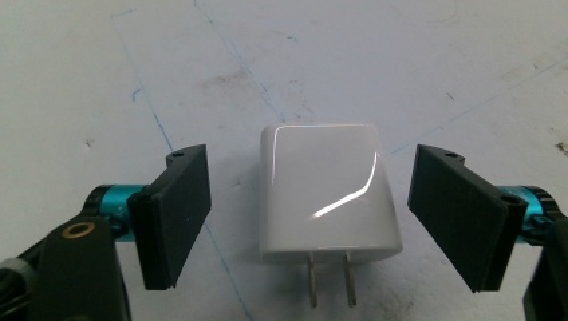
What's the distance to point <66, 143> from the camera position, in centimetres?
13.5 cm
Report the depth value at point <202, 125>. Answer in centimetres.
14.3 cm
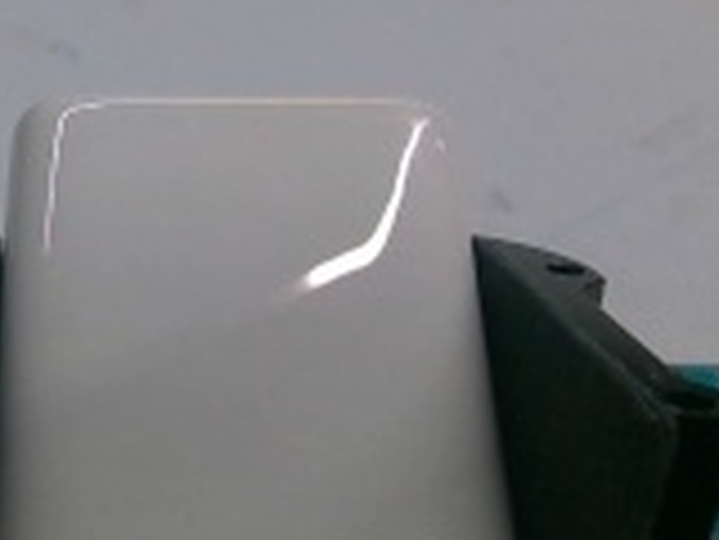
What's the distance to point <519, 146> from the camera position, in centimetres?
21.4 cm
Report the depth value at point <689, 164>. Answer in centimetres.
22.1 cm
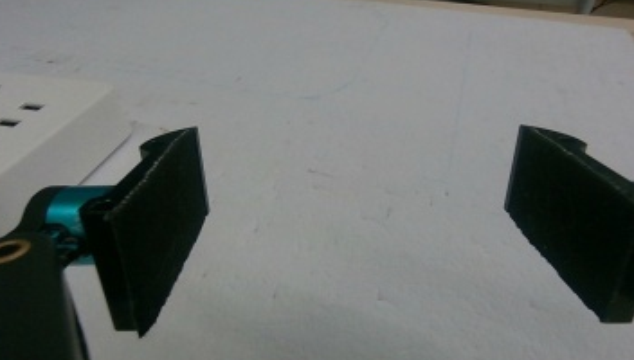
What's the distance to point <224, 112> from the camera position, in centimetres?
24.0 cm
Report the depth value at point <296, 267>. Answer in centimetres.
15.3 cm
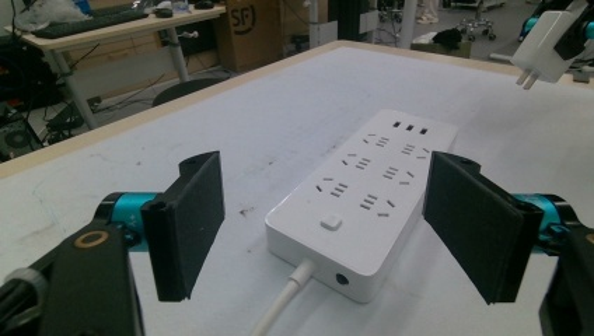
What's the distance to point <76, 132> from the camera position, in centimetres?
175.0 cm
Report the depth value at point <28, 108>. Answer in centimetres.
215.2 cm
